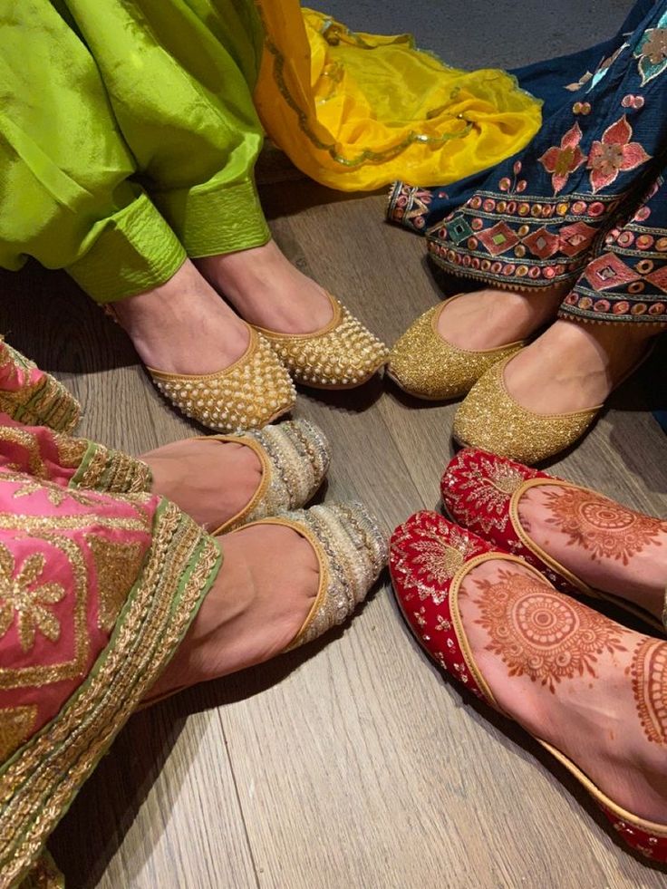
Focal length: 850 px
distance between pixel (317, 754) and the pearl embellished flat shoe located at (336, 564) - 14 cm
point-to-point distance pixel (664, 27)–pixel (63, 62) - 42 cm
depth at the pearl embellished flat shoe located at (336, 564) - 63 cm
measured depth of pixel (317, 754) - 61 cm
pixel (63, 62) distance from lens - 59 cm
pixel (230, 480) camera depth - 65 cm
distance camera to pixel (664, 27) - 59 cm
